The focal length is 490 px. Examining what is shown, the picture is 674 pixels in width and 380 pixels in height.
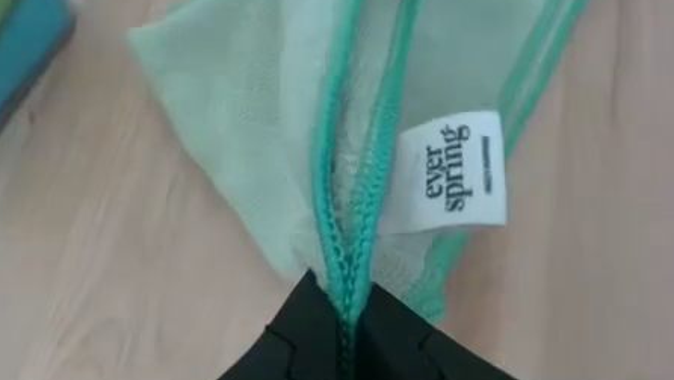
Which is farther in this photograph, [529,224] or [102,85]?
[102,85]

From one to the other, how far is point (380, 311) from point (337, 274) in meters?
0.012

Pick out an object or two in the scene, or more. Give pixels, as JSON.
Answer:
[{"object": "white tag", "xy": [461, 171]}]

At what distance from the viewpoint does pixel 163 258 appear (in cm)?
23.6

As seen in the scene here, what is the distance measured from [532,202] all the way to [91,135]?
0.759 feet

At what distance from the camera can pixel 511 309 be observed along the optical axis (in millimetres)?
225

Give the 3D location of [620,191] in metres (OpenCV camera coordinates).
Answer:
(0.132, 0.001, 0.241)

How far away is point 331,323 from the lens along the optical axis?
77mm

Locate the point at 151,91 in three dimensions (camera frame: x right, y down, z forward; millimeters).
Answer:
(-104, -55, 267)

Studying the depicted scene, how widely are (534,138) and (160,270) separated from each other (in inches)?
7.69

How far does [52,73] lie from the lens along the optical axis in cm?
27.3

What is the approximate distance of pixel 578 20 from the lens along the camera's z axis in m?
0.271

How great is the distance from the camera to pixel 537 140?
0.250m

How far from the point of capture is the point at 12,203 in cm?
24.8

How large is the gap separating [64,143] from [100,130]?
0.022 meters

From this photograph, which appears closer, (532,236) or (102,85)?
(532,236)

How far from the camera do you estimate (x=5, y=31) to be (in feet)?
0.789

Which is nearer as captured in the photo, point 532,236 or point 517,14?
point 532,236
